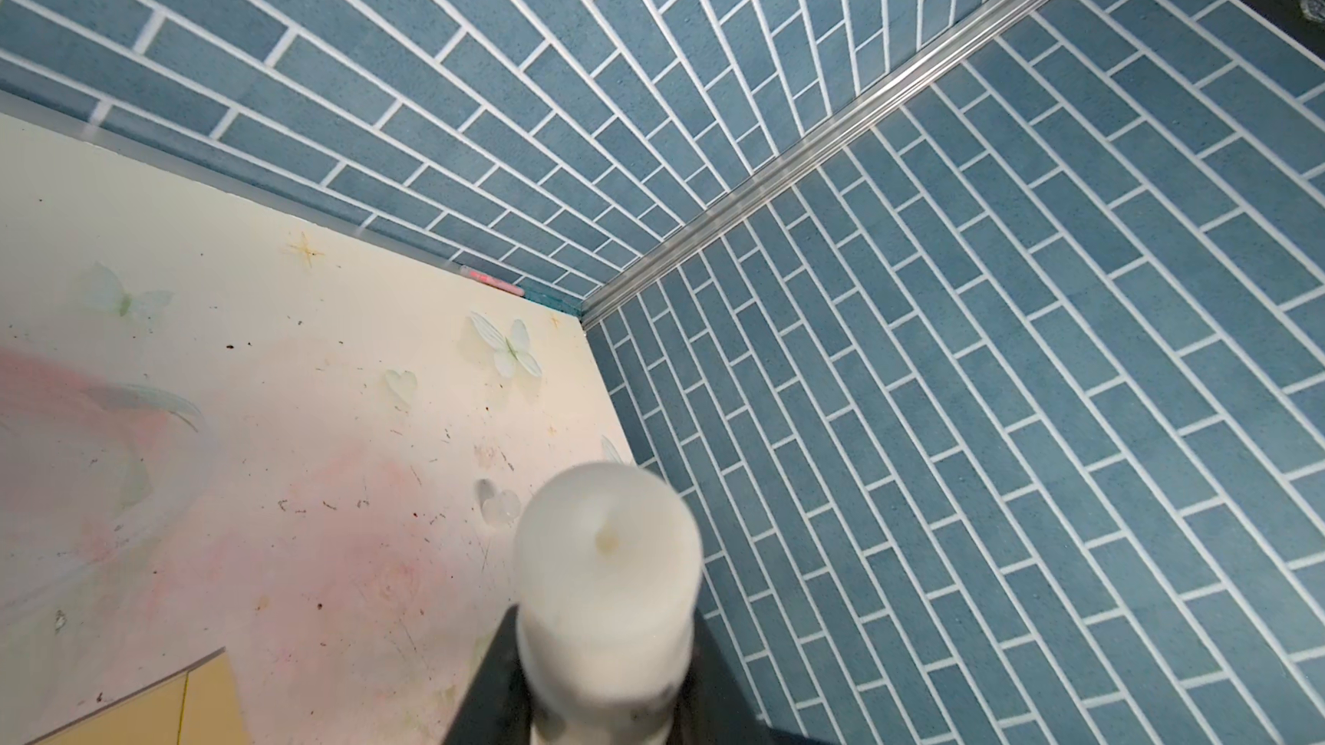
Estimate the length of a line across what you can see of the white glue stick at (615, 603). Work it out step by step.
Actual size: about 2.2 cm
Edges: (518, 603), (695, 603)
Apparent size = 695 - 518 = 177 px
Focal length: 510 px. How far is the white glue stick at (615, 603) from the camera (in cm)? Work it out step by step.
Depth = focal length * actual size / apparent size = 510 * 2.2 / 177 = 6.3 cm
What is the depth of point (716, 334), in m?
0.79
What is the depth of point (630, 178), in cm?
65.7
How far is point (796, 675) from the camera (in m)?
0.67
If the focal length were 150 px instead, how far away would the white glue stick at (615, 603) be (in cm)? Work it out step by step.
Depth = focal length * actual size / apparent size = 150 * 2.2 / 177 = 1.9 cm
